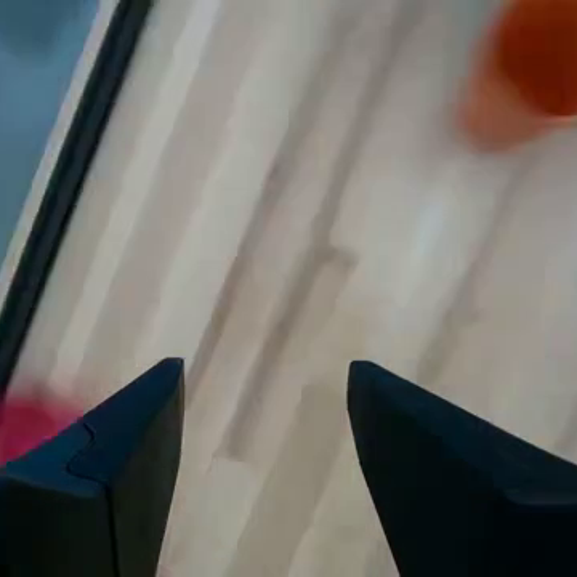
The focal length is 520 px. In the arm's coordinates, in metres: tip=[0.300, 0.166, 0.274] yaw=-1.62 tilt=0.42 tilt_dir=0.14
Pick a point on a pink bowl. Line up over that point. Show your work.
Pink bowl: at (12, 433)
Spot straight below the gripper: (262, 344)
Error right in the image ≈ -0.191 m
Error up in the image ≈ -0.068 m
Image right, in the arm's axes = (cos(yaw), sin(yaw)) = (cos(-1.62), sin(-1.62)) = (-0.049, -0.999)
Image up, in the arm's axes = (-sin(yaw), cos(yaw)) = (0.999, -0.049)
Move = error right * image right + error up * image up = -0.191 * (-0.049, -0.999) + (-0.068) * (0.999, -0.049) = (-0.059, 0.194) m
New position = tip + move = (0.300, 0.166) + (-0.059, 0.194) = (0.241, 0.360) m
Length of the move = sqrt((-0.059)^2 + 0.194^2) = 0.203 m
Lined up before moving (within 0.02 m)? 0.203 >= 0.02, so no
